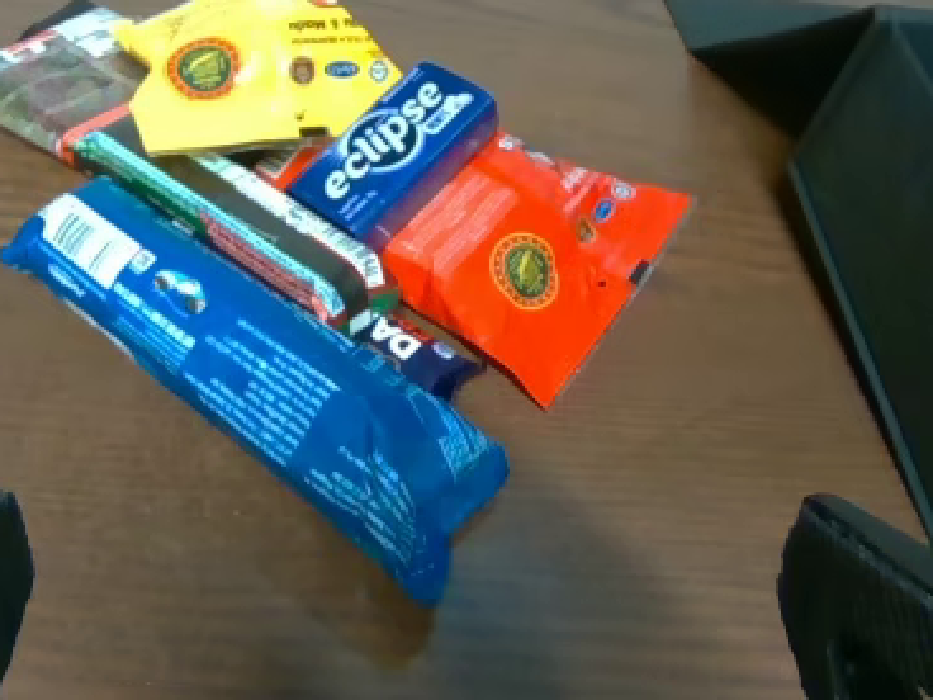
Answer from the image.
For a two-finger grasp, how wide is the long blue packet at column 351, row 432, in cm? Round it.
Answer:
about 4 centimetres
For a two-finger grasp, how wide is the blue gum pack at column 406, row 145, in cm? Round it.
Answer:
about 4 centimetres
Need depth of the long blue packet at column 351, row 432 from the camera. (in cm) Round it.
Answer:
about 23 centimetres
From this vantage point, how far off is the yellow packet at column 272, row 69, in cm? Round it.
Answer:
about 31 centimetres
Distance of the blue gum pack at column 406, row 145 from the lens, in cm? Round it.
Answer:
about 30 centimetres
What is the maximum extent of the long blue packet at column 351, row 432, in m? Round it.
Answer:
about 0.16 metres
